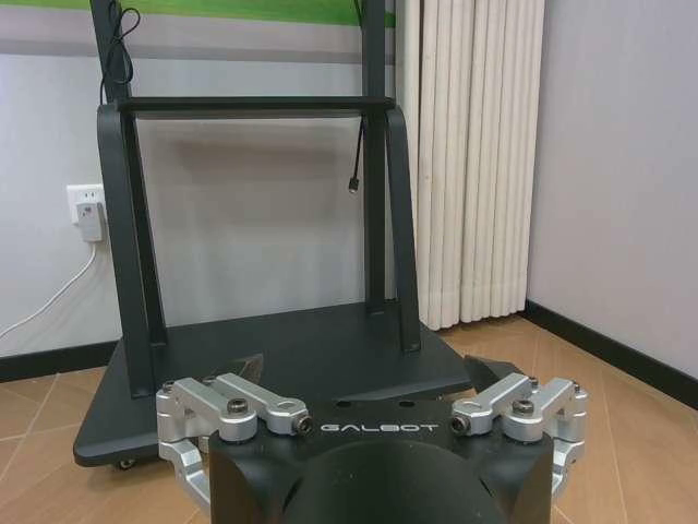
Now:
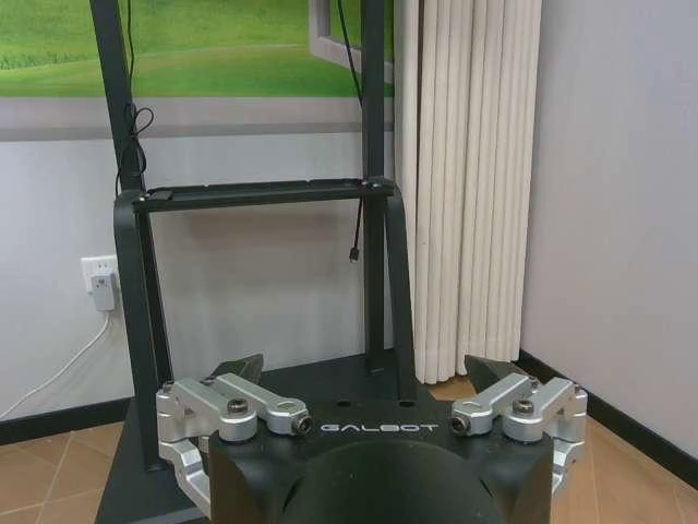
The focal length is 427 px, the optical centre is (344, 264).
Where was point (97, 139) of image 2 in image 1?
[83, 56]
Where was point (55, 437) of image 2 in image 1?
[39, 378]
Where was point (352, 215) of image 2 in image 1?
[352, 150]
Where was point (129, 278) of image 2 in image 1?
[114, 189]
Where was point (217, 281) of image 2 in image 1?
[210, 217]
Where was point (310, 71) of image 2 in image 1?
out of view
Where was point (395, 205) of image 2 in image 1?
[396, 125]
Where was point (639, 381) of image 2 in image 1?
[654, 314]
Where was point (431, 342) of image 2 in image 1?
[434, 285]
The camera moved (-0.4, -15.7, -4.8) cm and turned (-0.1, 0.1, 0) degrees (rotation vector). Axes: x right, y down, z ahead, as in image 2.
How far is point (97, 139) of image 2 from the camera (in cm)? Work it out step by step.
Same point in image 1: (83, 56)
Lens distortion: small
Corrected for the turn = (83, 56) rotated by (0.1, -0.1, 0) degrees = (82, 55)
Shift in y = 55 - 139 = -84 px
Pixels from centre = 55 - 264 = -209 px
Depth = (focal length × move down - pixels from centre × move ahead) / shift = (427 × (-15.7) - (-209) × (-4.8)) / (-84) = (-6703.9 - 1003.2) / (-84) = -7707.1 / (-84) = 91.8 cm
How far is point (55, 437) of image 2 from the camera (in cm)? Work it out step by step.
Same point in image 1: (39, 378)
Lens distortion: small
Corrected for the turn = (39, 378) rotated by (0.1, -0.1, 0) degrees = (38, 377)
Shift in y = 377 - 437 = -60 px
Pixels from centre = 377 - 264 = 113 px
Depth = (focal length × move down - pixels from centre × move ahead) / shift = (427 × (-15.7) - 113 × (-4.8)) / (-60) = (-6703.9 - (-542.4)) / (-60) = -6161.5 / (-60) = 102.7 cm
